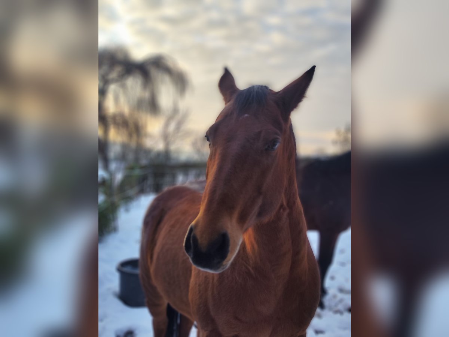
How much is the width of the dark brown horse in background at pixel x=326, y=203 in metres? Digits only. 0.46
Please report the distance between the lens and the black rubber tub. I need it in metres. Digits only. 2.76
